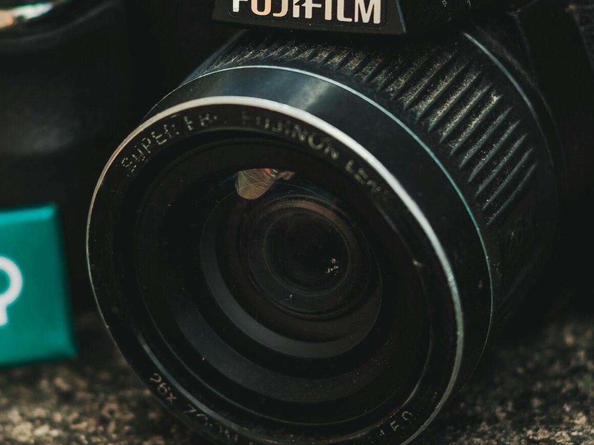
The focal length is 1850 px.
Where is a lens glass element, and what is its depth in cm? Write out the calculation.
Pixel: (276, 284)
Edges: (162, 169), (394, 404)
Size in pixels = √((394 - 162)² + (404 - 169)²) = 330 px
Actual size ≈ 5.1 cm
Depth = focal length × actual size / size in pixels = 1850 × 5.1 / 330 = 28.6 cm
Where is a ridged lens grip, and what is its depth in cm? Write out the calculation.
Pixel: (450, 132)
Edges: (249, 34), (554, 224)
Size in pixels = √((554 - 249)² + (224 - 34)²) = 359 px
Actual size ≈ 5.3 cm
Depth = focal length × actual size / size in pixels = 1850 × 5.3 / 359 = 27.3 cm
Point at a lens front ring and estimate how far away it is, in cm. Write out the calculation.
Pixel: (370, 173)
Edges: (163, 111), (441, 404)
Size in pixels = √((441 - 163)² + (404 - 111)²) = 404 px
Actual size ≈ 5.8 cm
Depth = focal length × actual size / size in pixels = 1850 × 5.8 / 404 = 26.6 cm
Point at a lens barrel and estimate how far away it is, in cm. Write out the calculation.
Pixel: (322, 237)
Edges: (134, 365), (529, 96)
Size in pixels = √((529 - 134)² + (365 - 96)²) = 478 px
Actual size ≈ 7.1 cm
Depth = focal length × actual size / size in pixels = 1850 × 7.1 / 478 = 27.5 cm
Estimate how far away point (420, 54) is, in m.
0.274
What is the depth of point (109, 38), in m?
0.319
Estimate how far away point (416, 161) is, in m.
0.261
